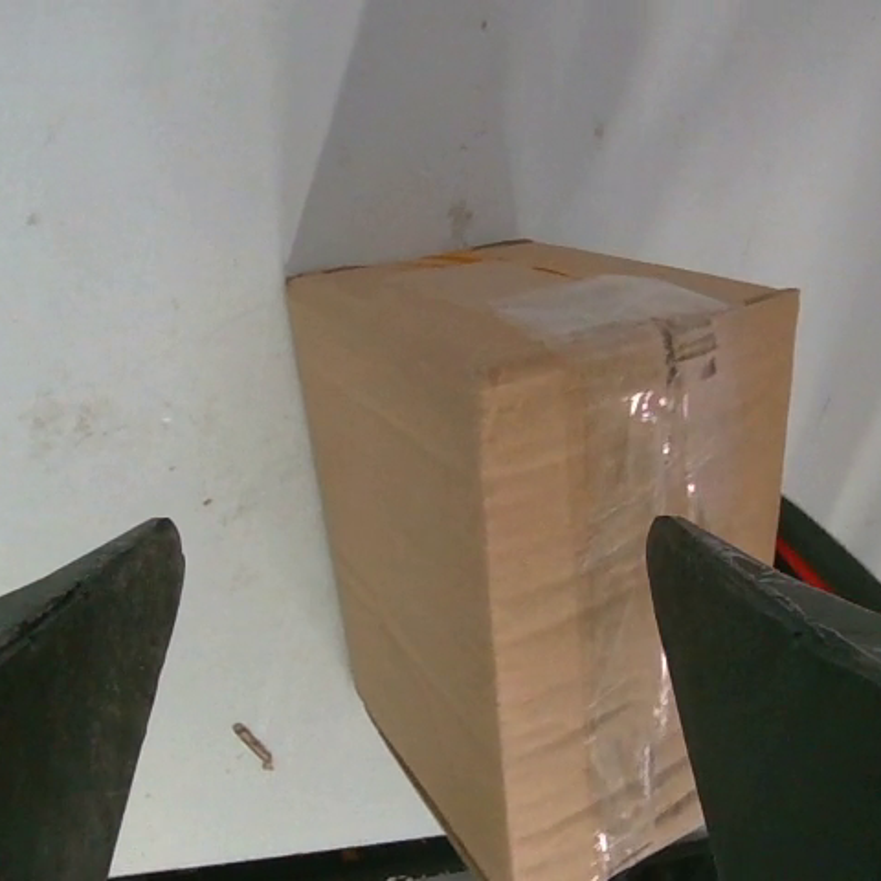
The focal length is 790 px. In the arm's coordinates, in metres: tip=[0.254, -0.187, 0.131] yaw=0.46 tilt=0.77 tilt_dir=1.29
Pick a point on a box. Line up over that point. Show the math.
Box: pixel (547, 384)
Going straight down, the gripper lands at: (199, 385)
Offset right in the image ≈ 0.037 m
Offset up in the image ≈ 0.023 m
Image right, in the arm's axes = (cos(yaw), sin(yaw)) = (cos(0.46), sin(0.46)) = (0.896, 0.444)
Image up, in the arm's axes = (-sin(yaw), cos(yaw)) = (-0.444, 0.896)
Move = offset right × image right + offset up × image up = 0.037 × (0.896, 0.444) + 0.023 × (-0.444, 0.896) = (0.023, 0.037) m
Target = tip + move = (0.254, -0.187) + (0.023, 0.037) = (0.277, -0.150) m
Distance to move = √(0.023² + 0.037²) = 0.044 m
Lined up already (within 0.02 m)? 0.044 ≥ 0.02, so no
